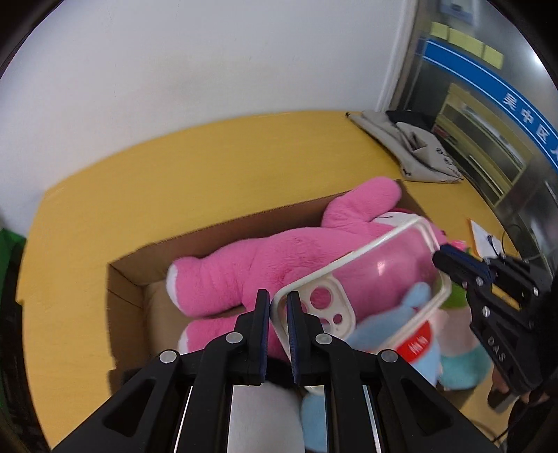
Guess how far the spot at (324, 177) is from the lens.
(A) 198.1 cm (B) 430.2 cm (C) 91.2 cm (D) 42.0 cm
(D) 42.0 cm
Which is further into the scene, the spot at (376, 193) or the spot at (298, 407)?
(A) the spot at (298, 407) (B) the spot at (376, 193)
(B) the spot at (376, 193)
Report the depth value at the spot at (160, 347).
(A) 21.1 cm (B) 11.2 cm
(A) 21.1 cm
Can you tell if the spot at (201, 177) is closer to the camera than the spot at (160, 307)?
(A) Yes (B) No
(B) No
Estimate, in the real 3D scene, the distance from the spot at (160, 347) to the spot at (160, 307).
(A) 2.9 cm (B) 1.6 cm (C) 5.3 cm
(C) 5.3 cm
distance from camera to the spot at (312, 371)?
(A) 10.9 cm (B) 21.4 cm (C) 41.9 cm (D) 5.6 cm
(D) 5.6 cm
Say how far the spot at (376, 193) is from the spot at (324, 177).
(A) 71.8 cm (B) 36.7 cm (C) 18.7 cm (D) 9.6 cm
(C) 18.7 cm
